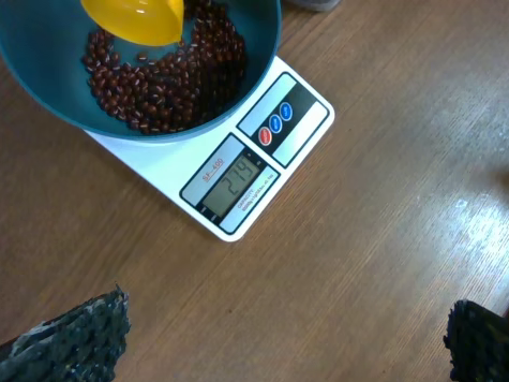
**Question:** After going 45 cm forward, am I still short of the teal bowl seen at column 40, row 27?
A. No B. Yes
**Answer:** A

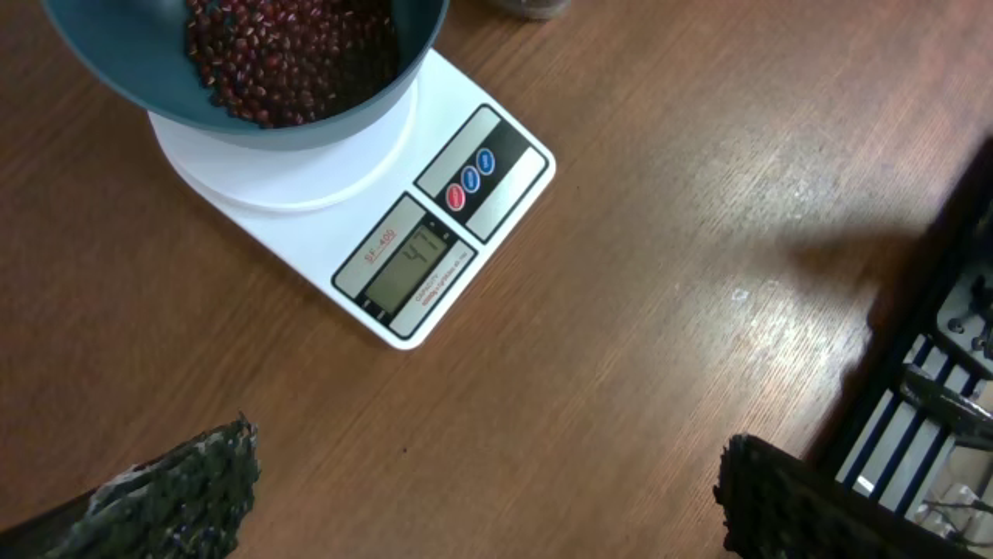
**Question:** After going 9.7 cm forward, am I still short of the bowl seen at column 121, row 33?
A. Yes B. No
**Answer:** A

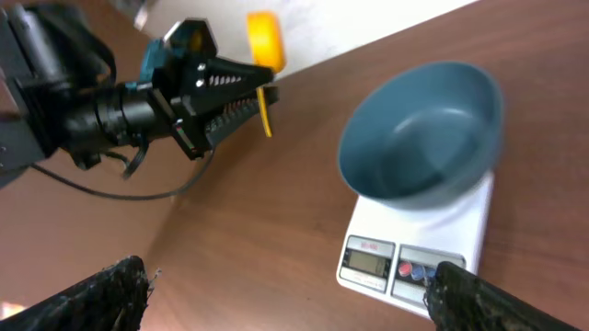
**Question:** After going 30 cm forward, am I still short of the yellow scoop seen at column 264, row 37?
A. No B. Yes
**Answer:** A

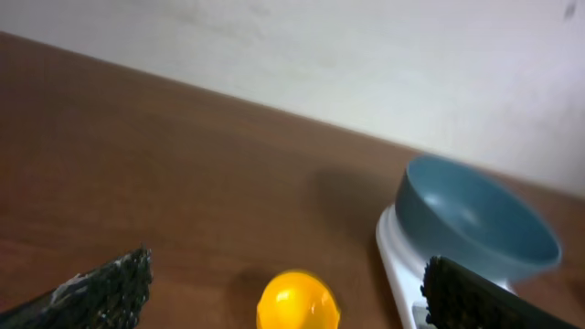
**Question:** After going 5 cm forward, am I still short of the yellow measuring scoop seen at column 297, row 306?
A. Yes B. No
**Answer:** A

